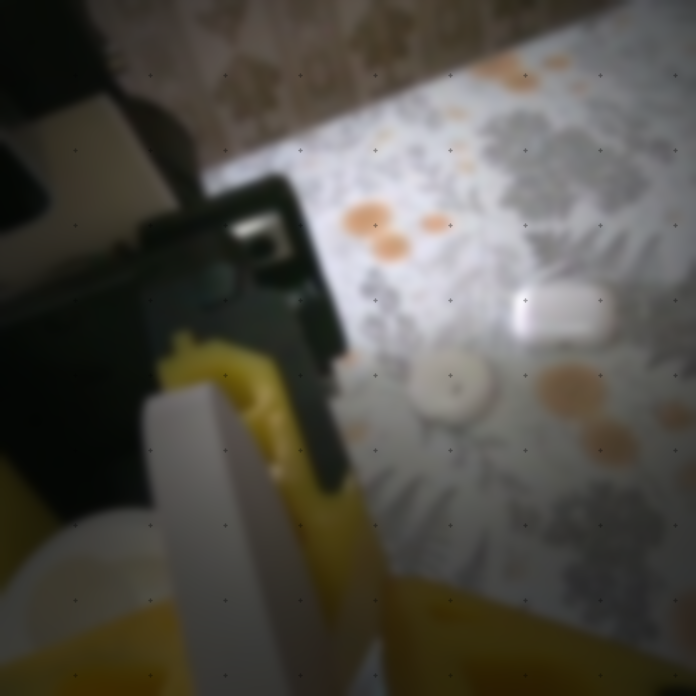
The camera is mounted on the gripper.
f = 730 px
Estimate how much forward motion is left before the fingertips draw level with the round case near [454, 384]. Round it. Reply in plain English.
30 cm along the approach axis.
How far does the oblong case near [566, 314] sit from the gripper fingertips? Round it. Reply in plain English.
About 38 cm from the oblong case near [566, 314].
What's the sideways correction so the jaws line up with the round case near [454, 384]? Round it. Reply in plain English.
For the round case near [454, 384]: 9 cm right.
